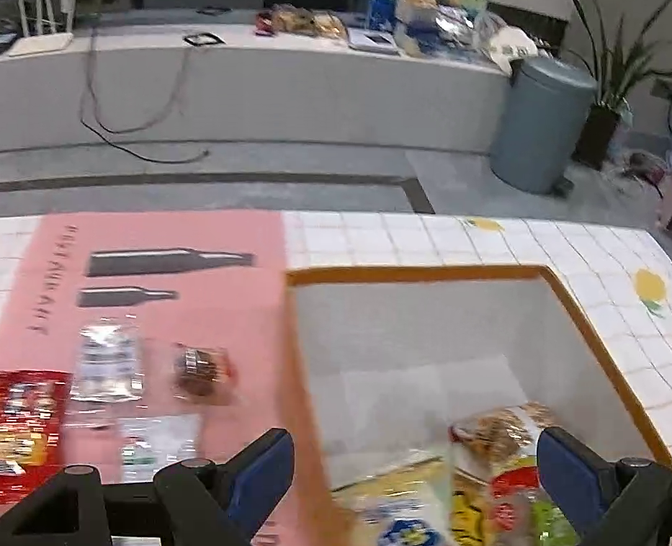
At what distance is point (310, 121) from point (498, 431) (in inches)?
52.63

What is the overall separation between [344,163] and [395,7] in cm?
53.9

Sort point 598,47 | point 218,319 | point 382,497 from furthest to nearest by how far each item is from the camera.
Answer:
1. point 598,47
2. point 218,319
3. point 382,497

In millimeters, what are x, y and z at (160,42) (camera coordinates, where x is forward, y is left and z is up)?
(1363, 509, 645)

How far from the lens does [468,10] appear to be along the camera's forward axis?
1589 millimetres

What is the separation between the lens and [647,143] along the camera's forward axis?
202.1 centimetres

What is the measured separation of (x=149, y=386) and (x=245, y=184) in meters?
1.065

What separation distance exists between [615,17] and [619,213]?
0.786 metres

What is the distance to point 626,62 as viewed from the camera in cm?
157.5

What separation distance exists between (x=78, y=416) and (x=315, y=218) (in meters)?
0.340

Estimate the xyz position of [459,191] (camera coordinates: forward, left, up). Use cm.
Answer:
(151.2, -34.9, 23.6)

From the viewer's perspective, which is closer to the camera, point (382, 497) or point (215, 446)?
point (382, 497)

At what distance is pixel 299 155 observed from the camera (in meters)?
1.556

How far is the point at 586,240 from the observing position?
0.649 m

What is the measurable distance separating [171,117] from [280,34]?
15.83 inches

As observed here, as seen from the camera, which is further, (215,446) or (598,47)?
(598,47)

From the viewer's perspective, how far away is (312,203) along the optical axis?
1.367m

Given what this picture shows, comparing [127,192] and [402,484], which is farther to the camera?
[127,192]

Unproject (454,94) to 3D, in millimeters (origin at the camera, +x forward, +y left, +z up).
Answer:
(1551, -345, 547)

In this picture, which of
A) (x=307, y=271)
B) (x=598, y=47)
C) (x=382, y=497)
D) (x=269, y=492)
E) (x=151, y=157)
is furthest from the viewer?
(x=598, y=47)

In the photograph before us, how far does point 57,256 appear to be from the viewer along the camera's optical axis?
1.673ft

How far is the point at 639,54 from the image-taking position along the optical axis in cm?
153.1

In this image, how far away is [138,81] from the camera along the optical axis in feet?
4.517
